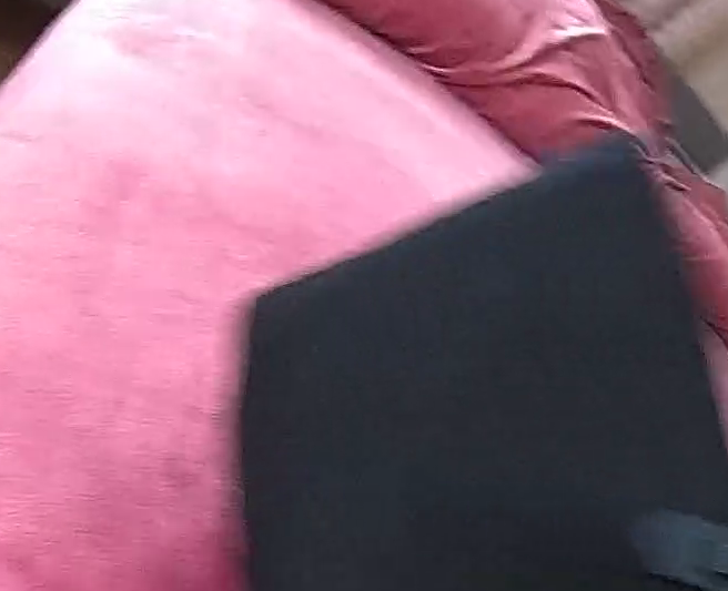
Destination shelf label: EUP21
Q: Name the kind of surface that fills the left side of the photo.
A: A soft pink fabric surface.
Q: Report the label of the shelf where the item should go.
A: The item should go to the shelf labelled EUP21.
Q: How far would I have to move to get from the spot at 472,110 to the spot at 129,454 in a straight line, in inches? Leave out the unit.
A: 41.1
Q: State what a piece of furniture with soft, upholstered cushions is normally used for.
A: It is normally used for sitting or resting on.
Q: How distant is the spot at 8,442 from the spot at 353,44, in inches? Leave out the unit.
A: 32.8
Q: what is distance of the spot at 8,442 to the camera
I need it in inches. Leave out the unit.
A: 8.4
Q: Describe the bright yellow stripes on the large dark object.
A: It has no yellow stripes; it looks plain.
